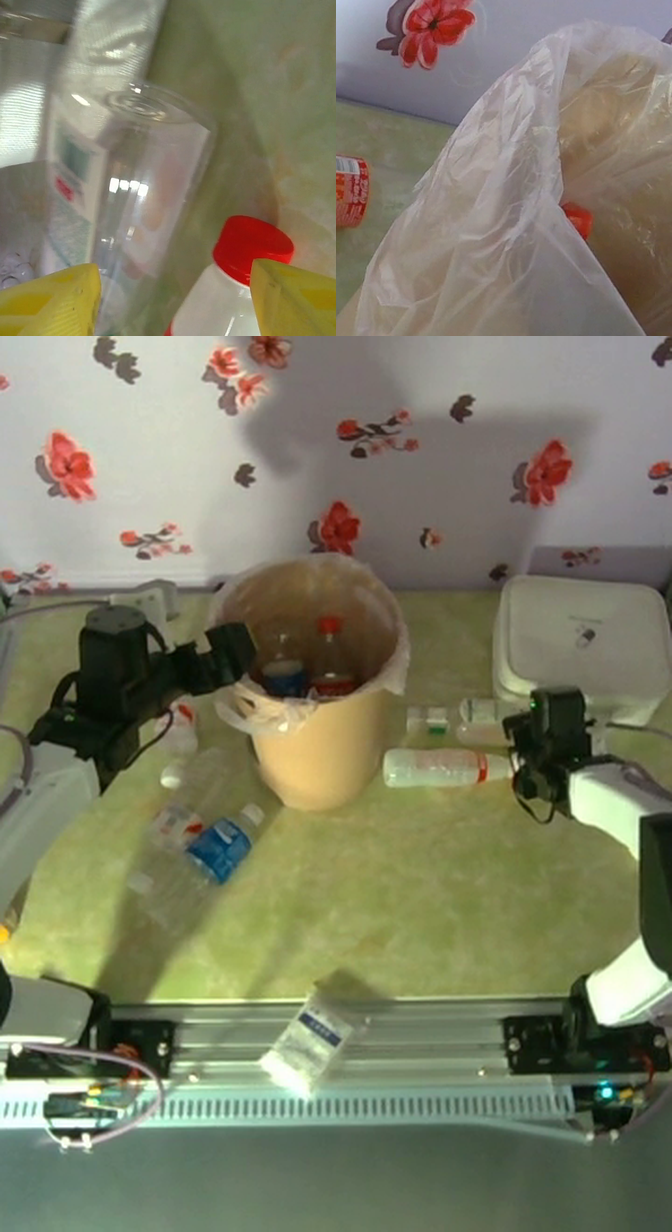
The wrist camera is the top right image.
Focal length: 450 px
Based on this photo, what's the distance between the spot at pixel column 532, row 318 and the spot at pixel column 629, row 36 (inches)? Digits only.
5.4

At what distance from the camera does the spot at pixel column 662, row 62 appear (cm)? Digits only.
19.6

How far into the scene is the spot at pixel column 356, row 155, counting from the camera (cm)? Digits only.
44.6

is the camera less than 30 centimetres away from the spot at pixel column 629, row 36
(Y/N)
Y.

